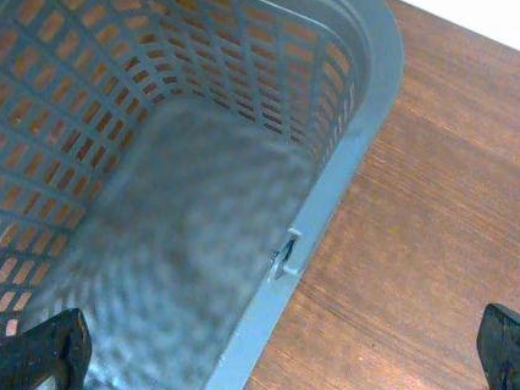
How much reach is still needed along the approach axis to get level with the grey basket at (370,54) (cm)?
Looks like 15.9 centimetres.
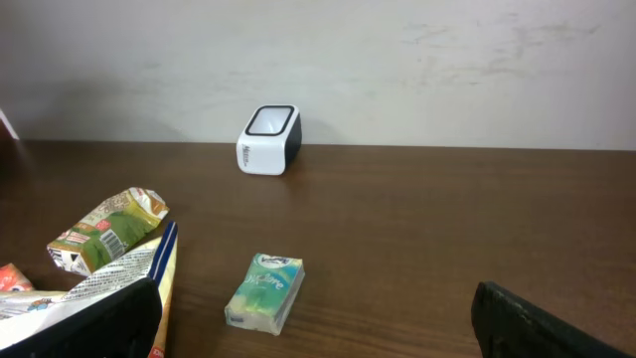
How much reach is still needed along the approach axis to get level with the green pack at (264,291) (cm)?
Looks like 14.8 centimetres.
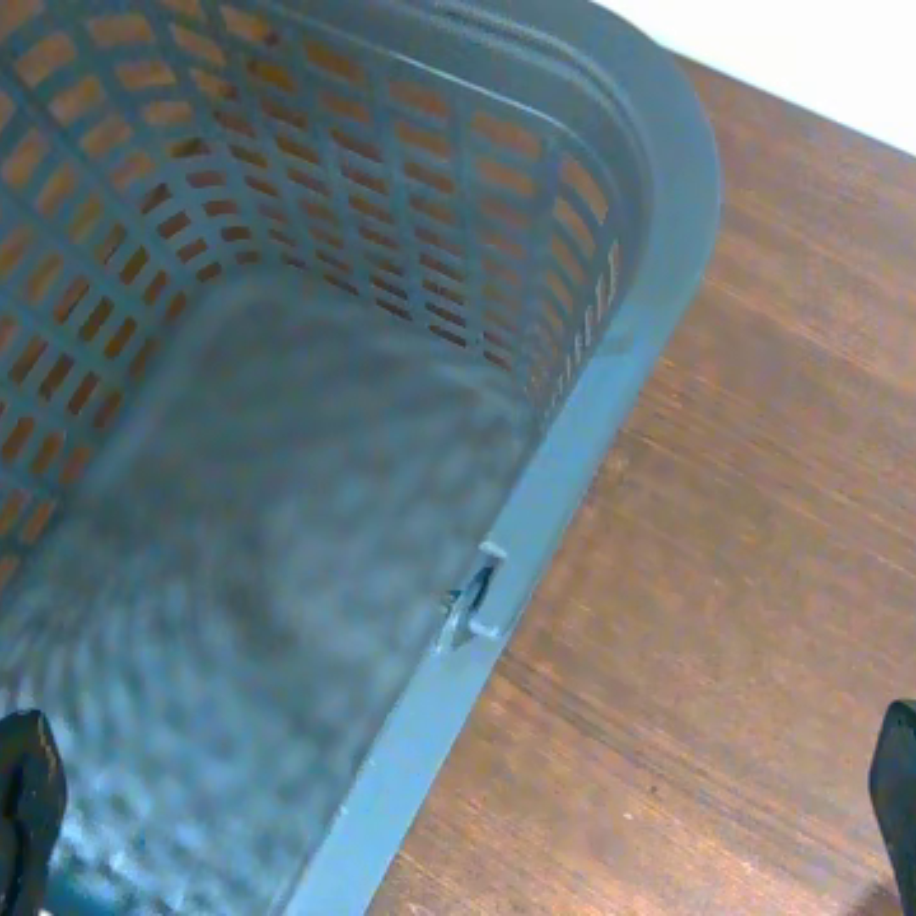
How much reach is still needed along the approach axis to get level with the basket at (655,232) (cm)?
Looks like 13.5 centimetres.
